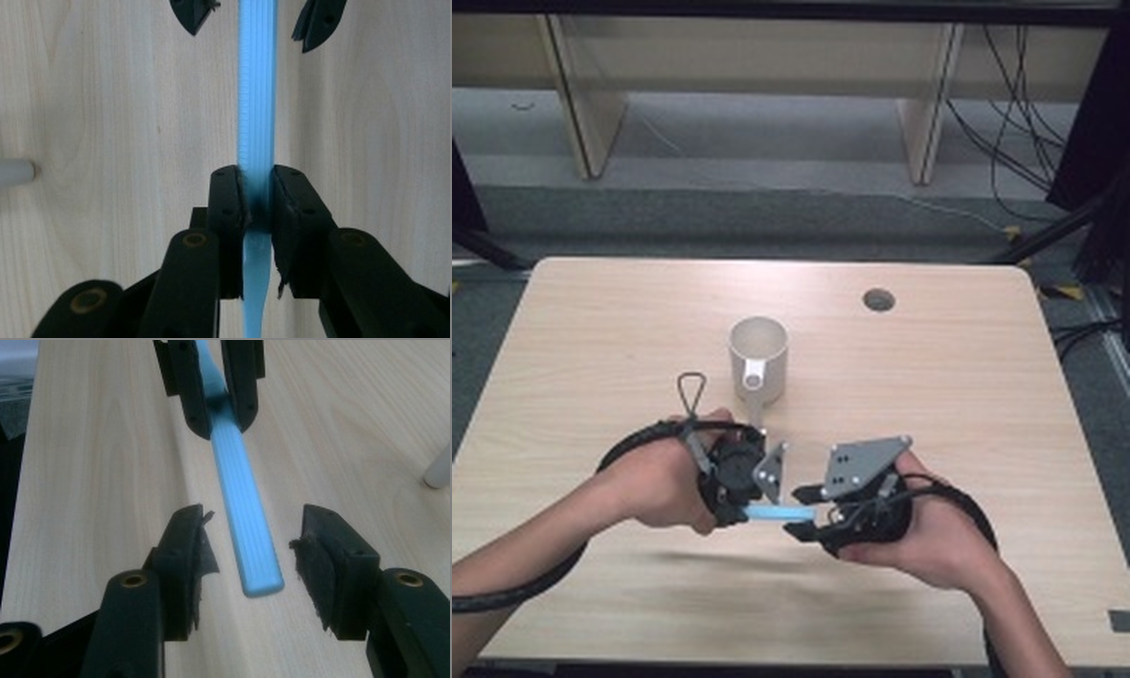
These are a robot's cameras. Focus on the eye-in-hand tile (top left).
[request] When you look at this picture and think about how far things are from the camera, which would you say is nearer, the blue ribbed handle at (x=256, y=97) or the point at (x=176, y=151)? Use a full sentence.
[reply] Of the blue ribbed handle at (x=256, y=97) and the point at (x=176, y=151), the one in front from the camera's view is the blue ribbed handle at (x=256, y=97).
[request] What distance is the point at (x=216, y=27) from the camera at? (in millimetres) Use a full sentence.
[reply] Along the camera's viewing axis, the point at (x=216, y=27) is 179 millimetres out.
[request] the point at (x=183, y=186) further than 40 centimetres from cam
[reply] No
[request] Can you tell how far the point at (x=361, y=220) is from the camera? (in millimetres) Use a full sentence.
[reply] From where the picture was taken, the point at (x=361, y=220) is about 176 millimetres away.
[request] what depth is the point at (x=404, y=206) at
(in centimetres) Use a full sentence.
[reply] From the viewpoint of this photo, the point at (x=404, y=206) is 17.2 centimetres away.
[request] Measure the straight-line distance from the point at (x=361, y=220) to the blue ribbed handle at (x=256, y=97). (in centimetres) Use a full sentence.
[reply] A string stretched from the point at (x=361, y=220) to the blue ribbed handle at (x=256, y=97) would measure 12.8 centimetres.
